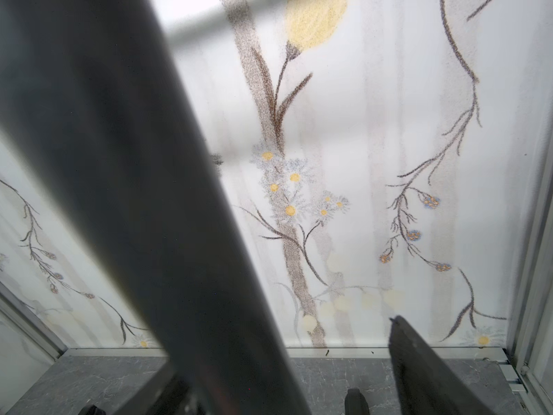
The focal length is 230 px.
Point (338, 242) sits 42.3 centimetres from the camera.
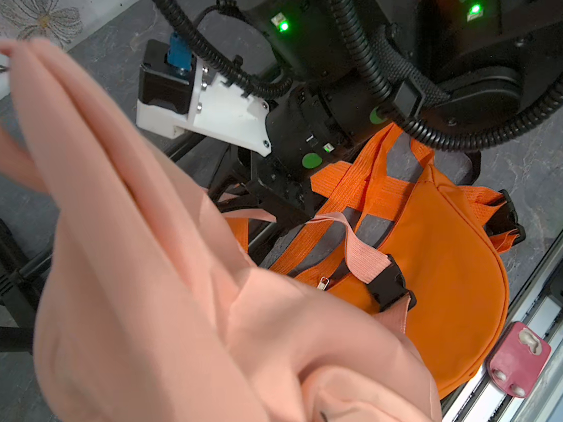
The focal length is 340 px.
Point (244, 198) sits 27.6 centimetres from the camera.
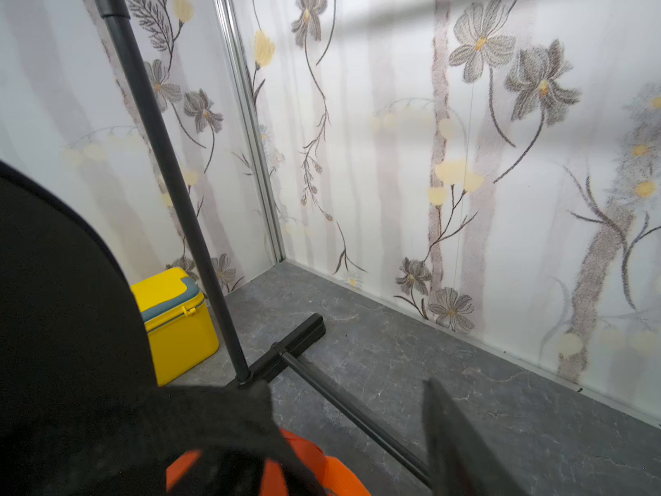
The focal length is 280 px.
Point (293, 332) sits 60.9 centimetres from the camera.
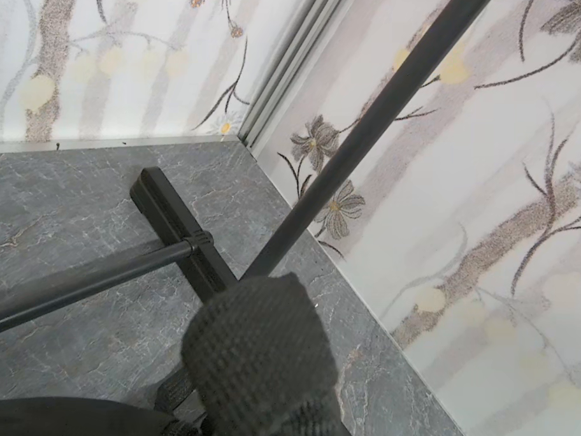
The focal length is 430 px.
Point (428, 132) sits 61.9 centimetres from the camera.
